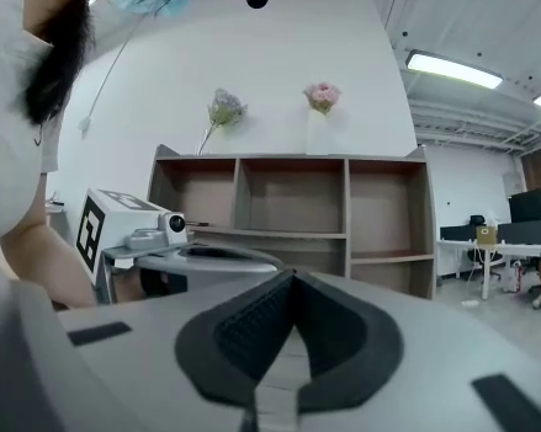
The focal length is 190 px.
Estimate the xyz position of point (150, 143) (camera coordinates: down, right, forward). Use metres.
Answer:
(-0.319, -0.578, 0.787)

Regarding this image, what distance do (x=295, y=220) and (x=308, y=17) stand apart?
1.112 metres

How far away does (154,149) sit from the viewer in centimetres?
78.0

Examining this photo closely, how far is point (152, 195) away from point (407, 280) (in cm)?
89.9

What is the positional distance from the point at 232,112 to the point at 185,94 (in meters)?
0.373

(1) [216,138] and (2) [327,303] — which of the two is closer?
(2) [327,303]

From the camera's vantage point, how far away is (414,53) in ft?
2.937

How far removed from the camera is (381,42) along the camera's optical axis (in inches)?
23.12

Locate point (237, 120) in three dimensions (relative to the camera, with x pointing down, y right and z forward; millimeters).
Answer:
(-361, -137, 656)

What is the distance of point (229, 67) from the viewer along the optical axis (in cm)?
72.6

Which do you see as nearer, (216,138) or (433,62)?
(216,138)

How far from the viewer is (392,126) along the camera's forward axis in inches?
22.48

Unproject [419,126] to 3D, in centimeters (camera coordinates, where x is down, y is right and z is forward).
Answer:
(-157.0, 268.5, 245.0)

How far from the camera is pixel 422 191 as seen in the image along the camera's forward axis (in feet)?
1.466

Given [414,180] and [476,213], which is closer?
[414,180]

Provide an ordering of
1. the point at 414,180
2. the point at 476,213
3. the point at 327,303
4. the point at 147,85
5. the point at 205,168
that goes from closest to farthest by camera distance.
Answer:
the point at 327,303 < the point at 414,180 < the point at 205,168 < the point at 147,85 < the point at 476,213

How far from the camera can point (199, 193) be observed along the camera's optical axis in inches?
27.26

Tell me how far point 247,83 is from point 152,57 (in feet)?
2.646

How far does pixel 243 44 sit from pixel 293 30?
28.2 centimetres

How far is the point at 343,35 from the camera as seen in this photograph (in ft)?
2.058

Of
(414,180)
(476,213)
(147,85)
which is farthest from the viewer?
(476,213)

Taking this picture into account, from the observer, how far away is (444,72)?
0.945 metres

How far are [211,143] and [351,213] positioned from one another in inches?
23.75
